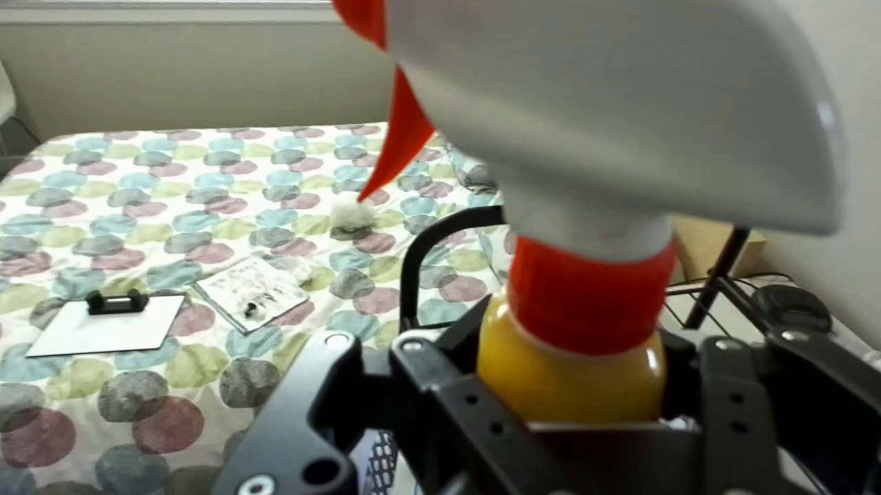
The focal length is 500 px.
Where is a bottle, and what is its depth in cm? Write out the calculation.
Pixel: (570, 353)
Edges: (481, 327), (657, 334)
Span in the image = sqrt((657 - 481)**2 + (334 - 327)**2) = 176 px
Real span ~ 3.9 cm
Distance from the camera = focal length * real span / span in the image = 500 * 3.9 / 176 = 11.1 cm
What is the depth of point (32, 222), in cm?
157.5
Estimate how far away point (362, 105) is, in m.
2.85
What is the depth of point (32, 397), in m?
1.08
